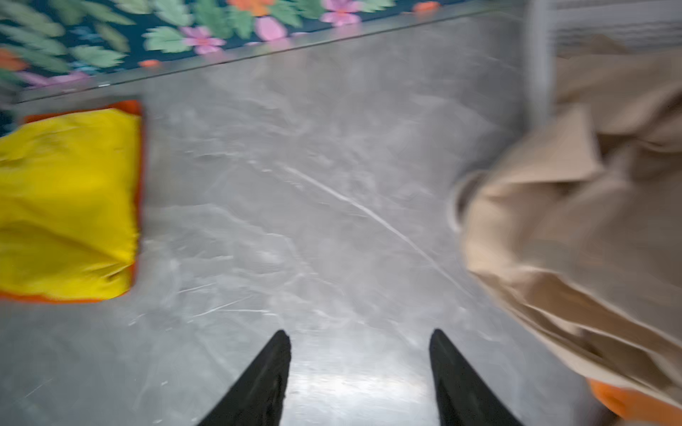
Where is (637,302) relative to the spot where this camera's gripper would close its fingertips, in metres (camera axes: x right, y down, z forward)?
(0.154, -0.001, 0.035)

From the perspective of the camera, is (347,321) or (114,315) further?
(114,315)

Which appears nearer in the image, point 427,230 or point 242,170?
point 427,230

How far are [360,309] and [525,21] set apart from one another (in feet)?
1.452

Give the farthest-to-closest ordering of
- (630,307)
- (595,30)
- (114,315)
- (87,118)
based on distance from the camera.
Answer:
(114,315), (87,118), (595,30), (630,307)

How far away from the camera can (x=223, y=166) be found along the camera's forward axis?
15.22 inches

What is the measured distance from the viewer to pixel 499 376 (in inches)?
11.62

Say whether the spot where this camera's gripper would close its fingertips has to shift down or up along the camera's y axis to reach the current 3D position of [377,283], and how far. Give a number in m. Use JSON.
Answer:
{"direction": "down", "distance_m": 0.050}

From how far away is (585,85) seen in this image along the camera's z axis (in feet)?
0.752

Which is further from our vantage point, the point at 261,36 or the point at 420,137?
the point at 261,36

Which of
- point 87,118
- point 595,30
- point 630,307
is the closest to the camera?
point 630,307

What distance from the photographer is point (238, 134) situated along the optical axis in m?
0.389

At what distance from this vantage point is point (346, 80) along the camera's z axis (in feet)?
1.209

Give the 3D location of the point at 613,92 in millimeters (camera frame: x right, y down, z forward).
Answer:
(221, -92, 205)

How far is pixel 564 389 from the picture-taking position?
283 mm

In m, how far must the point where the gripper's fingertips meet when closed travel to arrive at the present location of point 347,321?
0.257

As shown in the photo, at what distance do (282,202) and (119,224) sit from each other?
0.833 ft

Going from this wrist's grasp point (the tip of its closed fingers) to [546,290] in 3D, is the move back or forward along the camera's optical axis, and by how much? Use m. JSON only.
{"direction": "forward", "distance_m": 0.083}

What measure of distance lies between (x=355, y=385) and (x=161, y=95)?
1.789ft

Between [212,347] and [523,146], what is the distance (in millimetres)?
461

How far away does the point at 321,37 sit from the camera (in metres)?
0.395

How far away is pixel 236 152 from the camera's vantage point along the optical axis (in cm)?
38.6

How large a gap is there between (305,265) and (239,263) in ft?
0.347

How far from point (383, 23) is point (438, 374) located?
445 mm

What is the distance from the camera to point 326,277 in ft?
1.121

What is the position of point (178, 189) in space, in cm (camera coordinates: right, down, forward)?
(-29.7, -2.6, 39.6)

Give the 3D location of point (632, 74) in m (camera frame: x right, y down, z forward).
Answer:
(0.229, -0.104, 0.198)
